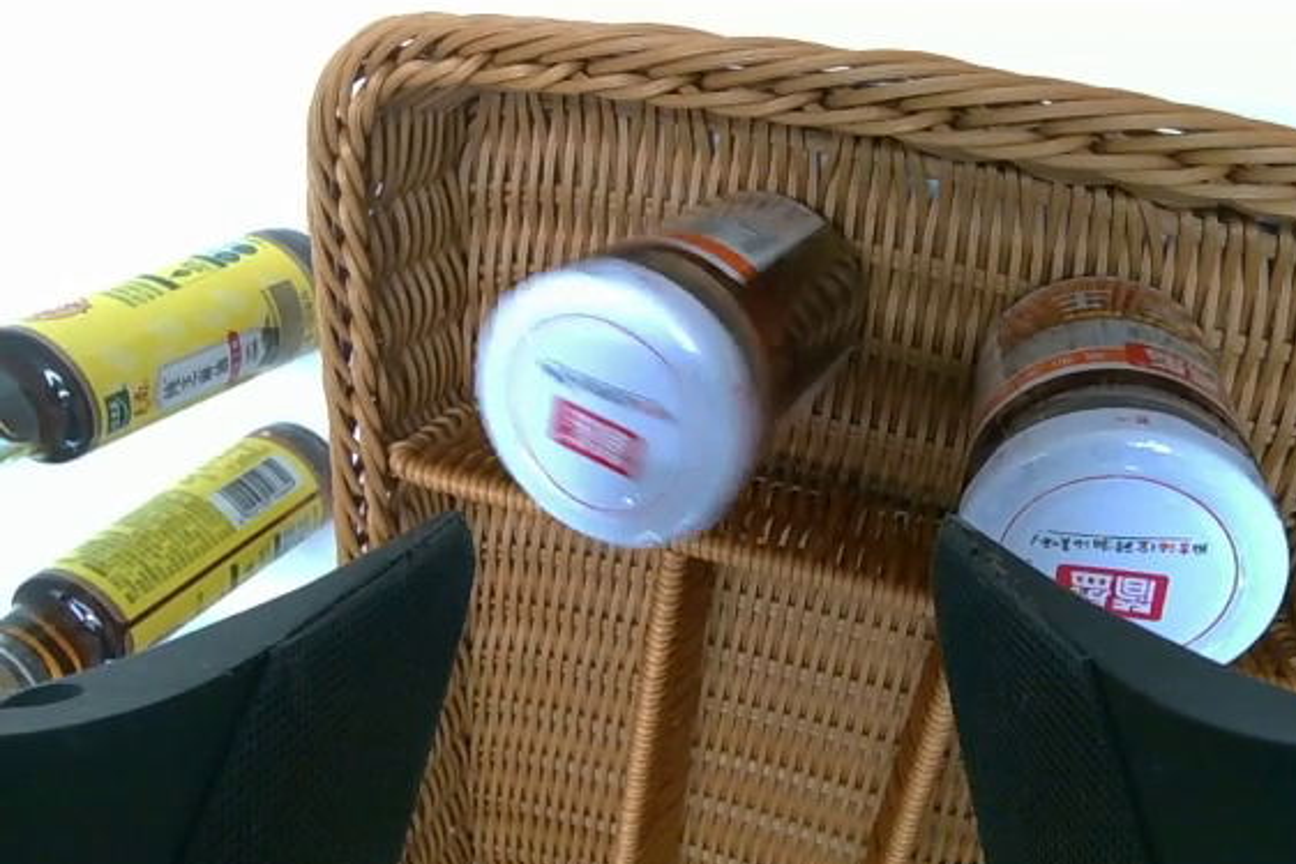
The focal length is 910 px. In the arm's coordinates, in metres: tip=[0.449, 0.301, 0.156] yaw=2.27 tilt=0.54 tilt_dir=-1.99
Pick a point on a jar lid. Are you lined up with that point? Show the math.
Jar lid: pixel (616, 390)
Going straight down, the gripper lands at: (754, 445)
Offset right in the picture ≈ -0.027 m
Offset up in the picture ≈ 0.011 m
Picture right, in the arm's axes = (cos(yaw), sin(yaw)) = (cos(2.27), sin(2.27)) = (-0.644, 0.765)
Picture up, in the arm's axes = (-sin(yaw), cos(yaw)) = (-0.765, -0.644)
Move = offset right · picture right + offset up · picture up = -0.027 · (-0.644, 0.765) + 0.011 · (-0.765, -0.644) = (0.009, -0.028) m
Goal = tip + move = (0.449, 0.301) + (0.009, -0.028) = (0.458, 0.273) m
Distance to move = √(0.009² + (-0.028)²) = 0.029 m
Lined up (within 0.02 m)? 0.029 ≥ 0.02, so no
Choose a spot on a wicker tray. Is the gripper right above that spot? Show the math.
Wicker tray: pixel (695, 759)
Going straight down, the gripper lands at: (754, 445)
Offset right in the picture ≈ -0.047 m
Offset up in the picture ≈ -0.184 m
Picture right, in the arm's axes = (cos(yaw), sin(yaw)) = (cos(2.27), sin(2.27)) = (-0.644, 0.765)
Picture up, in the arm's axes = (-sin(yaw), cos(yaw)) = (-0.765, -0.644)
Move = offset right · picture right + offset up · picture up = -0.047 · (-0.644, 0.765) + (-0.184) · (-0.765, -0.644) = (0.171, 0.083) m
Goal = tip + move = (0.449, 0.301) + (0.171, 0.083) = (0.620, 0.384) m
Distance to move = √(0.171² + 0.083²) = 0.190 m
Lined up (within 0.02 m)? 0.190 ≥ 0.02, so no
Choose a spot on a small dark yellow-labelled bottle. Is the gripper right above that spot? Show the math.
Small dark yellow-labelled bottle: pixel (146, 574)
Going straight down, the gripper lands at: (754, 445)
Offset right in the picture ≈ -0.193 m
Offset up in the picture ≈ -0.074 m
Picture right, in the arm's axes = (cos(yaw), sin(yaw)) = (cos(2.27), sin(2.27)) = (-0.644, 0.765)
Picture up, in the arm's axes = (-sin(yaw), cos(yaw)) = (-0.765, -0.644)
Move = offset right · picture right + offset up · picture up = -0.193 · (-0.644, 0.765) + (-0.074) · (-0.765, -0.644) = (0.181, -0.100) m
Goal = tip + move = (0.449, 0.301) + (0.181, -0.100) = (0.630, 0.201) m
Distance to move = √(0.181² + (-0.100)²) = 0.207 m
Lined up (within 0.02 m)? 0.207 ≥ 0.02, so no
